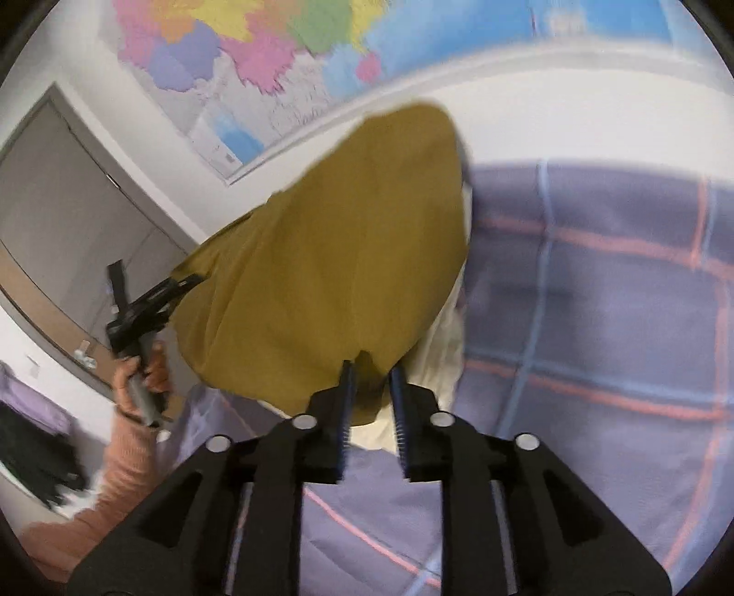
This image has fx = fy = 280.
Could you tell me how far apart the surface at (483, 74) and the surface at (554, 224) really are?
14.1 cm

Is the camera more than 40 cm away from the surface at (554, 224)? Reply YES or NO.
NO

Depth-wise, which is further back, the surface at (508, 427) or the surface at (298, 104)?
the surface at (298, 104)

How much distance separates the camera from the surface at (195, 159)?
50.5 cm

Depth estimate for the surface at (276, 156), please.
36.4 cm

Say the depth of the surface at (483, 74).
14.8 cm

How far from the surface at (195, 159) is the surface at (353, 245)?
59.2 cm

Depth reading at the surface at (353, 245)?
17.3 cm

